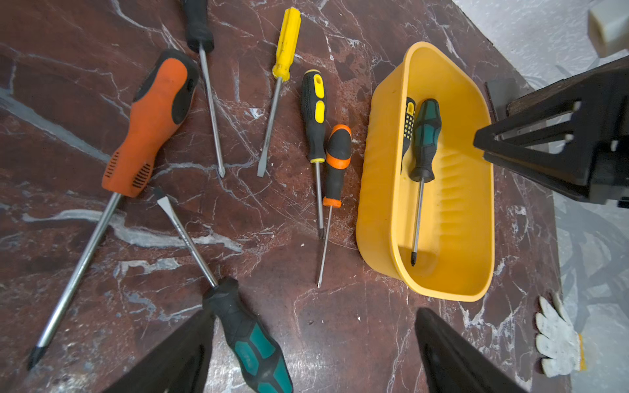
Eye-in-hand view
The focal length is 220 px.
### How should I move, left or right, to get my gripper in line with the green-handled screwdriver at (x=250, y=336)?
left

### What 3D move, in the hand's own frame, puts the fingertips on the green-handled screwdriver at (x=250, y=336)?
left by 1.7 inches, then down by 2.5 inches, then forward by 1.3 inches

